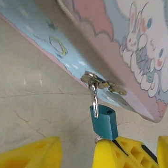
Distance from the fingertips to the padlock near column 104, row 123: 5.7 centimeters.
